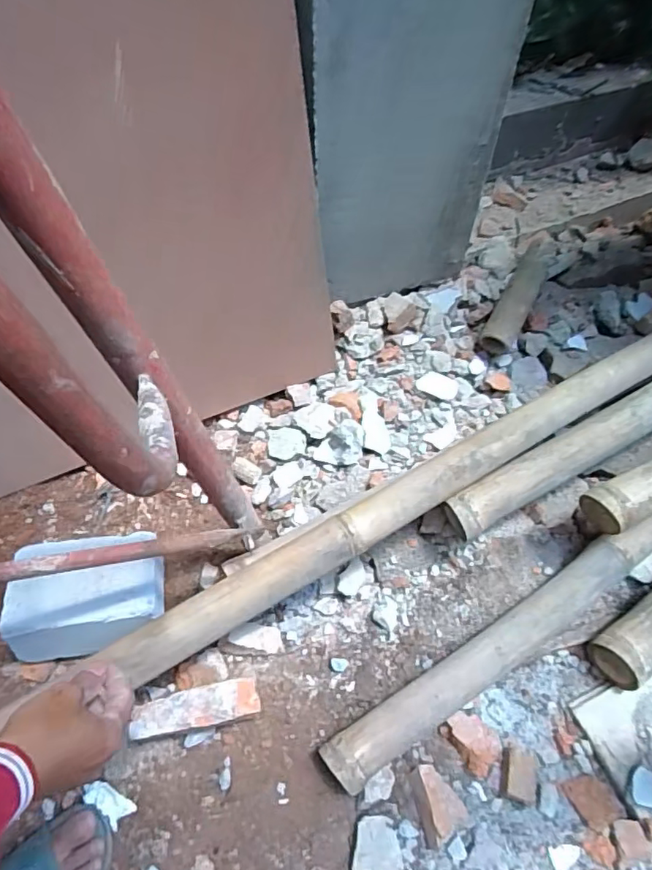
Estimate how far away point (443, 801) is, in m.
0.674
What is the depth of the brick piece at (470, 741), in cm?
72.9
